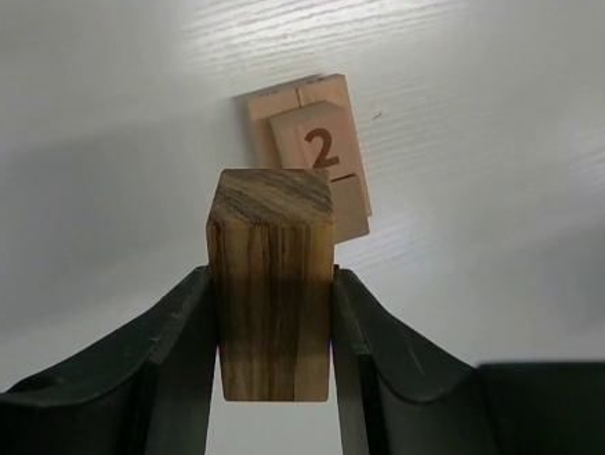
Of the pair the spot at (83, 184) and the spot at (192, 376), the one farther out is the spot at (83, 184).
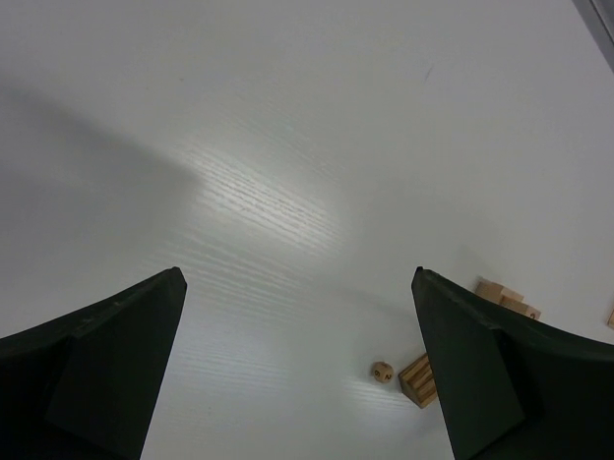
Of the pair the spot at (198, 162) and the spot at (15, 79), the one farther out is the spot at (198, 162).
